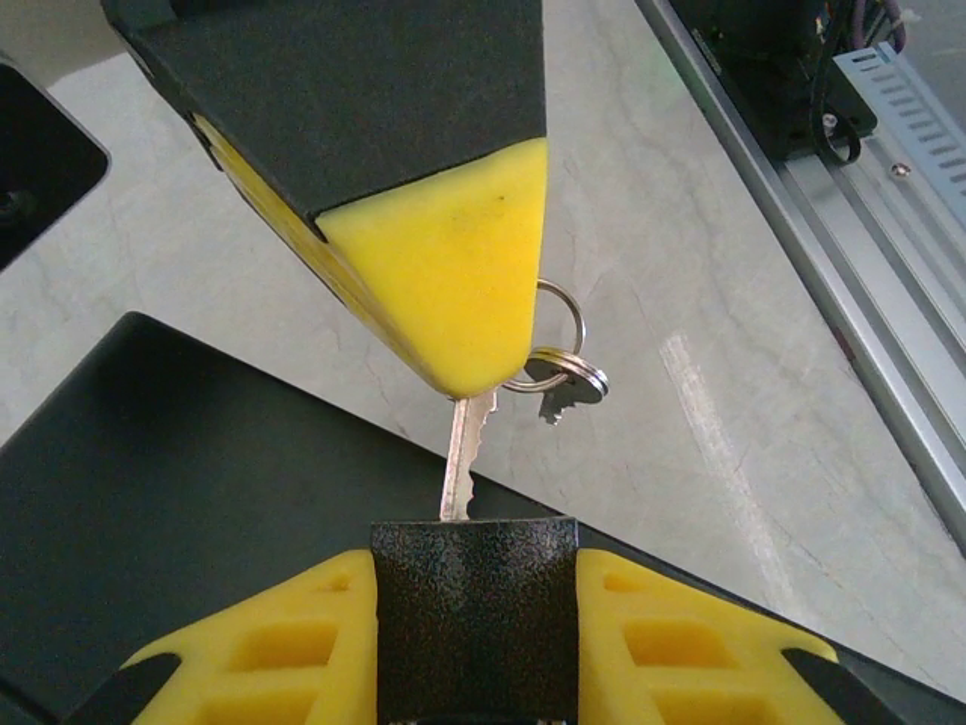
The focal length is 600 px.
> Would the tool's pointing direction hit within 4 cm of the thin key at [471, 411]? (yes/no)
Yes.
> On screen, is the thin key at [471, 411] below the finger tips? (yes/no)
No.
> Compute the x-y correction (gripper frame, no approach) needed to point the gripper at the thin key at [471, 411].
Go 0.1 cm to the left and 2.2 cm up.
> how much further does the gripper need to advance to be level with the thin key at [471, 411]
The thin key at [471, 411] is 1.8 cm ahead.
